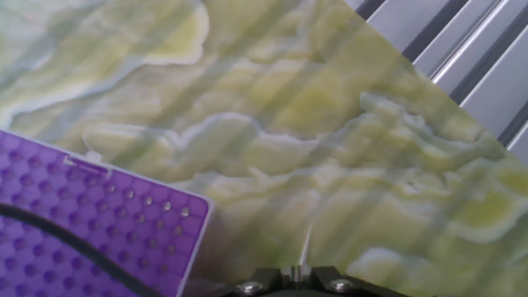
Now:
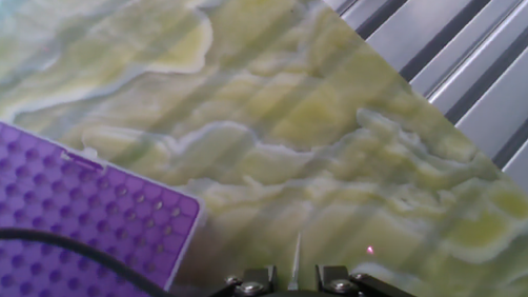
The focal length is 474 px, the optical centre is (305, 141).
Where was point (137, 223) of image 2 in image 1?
[147, 226]
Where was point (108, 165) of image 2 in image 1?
[113, 169]
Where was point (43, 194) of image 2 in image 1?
[50, 201]
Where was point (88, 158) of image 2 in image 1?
[92, 162]
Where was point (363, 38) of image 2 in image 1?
[364, 18]
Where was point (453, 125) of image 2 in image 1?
[458, 105]
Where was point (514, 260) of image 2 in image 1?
[521, 238]
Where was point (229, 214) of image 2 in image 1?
[237, 206]
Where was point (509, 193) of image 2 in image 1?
[515, 171]
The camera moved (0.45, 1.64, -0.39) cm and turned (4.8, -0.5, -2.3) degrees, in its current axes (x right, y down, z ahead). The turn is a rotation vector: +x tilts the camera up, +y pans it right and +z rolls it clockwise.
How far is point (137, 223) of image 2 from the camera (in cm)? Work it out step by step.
Same point in image 1: (147, 226)
Lens distortion: small
Without the rotation = (147, 226) rotated by (-4.8, 0.5, 2.3) degrees = (145, 261)
Parallax in y = 261 - 223 = 38 px
Pixels from centre = 261 - 141 = 120 px
Depth = (focal length * move down - pixels from centre * move ahead) / parallax = (474 * 1.64 - 120 * (-0.39)) / 38 = (777.36 - (-46.8)) / 38 = 824.16 / 38 = 21.7 cm
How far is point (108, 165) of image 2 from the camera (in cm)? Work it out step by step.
Same point in image 1: (113, 169)
Lens distortion: small
Without the rotation = (113, 169) rotated by (-4.8, 0.5, 2.3) degrees = (115, 201)
Parallax in y = 201 - 165 = 36 px
Pixels from centre = 201 - 141 = 60 px
Depth = (focal length * move down - pixels from centre * move ahead) / parallax = (474 * 1.64 - 60 * (-0.39)) / 36 = (777.36 - (-23.4)) / 36 = 800.76 / 36 = 22.2 cm
